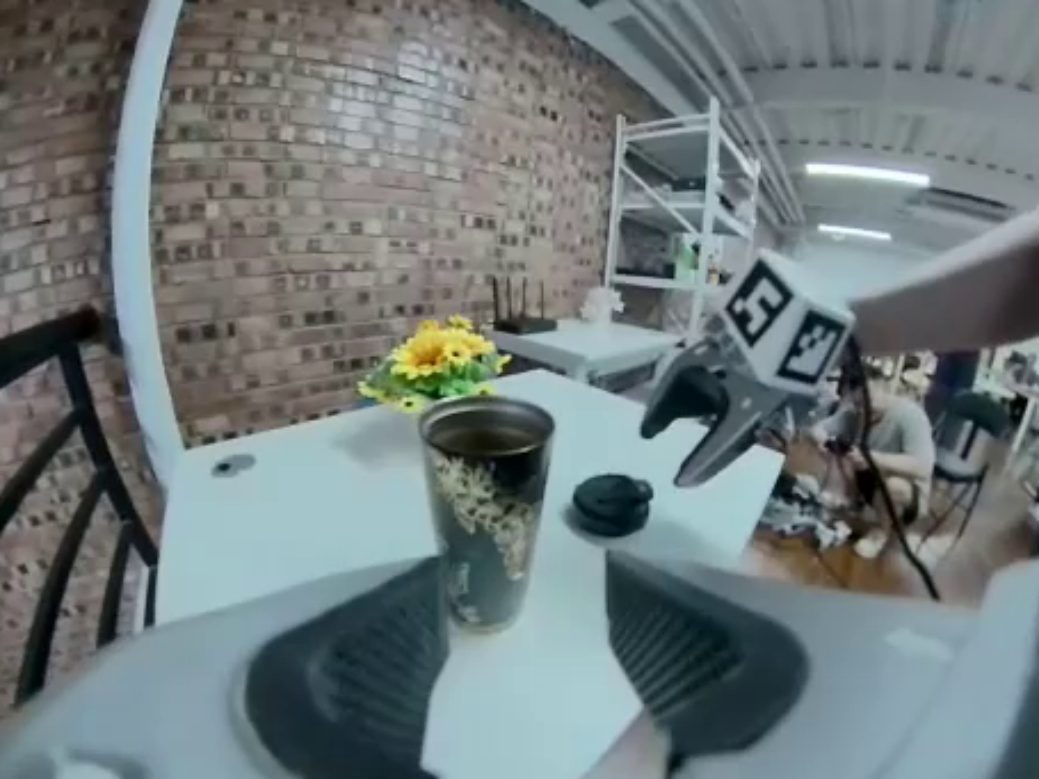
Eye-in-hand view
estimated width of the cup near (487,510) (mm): 63
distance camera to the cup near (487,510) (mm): 182
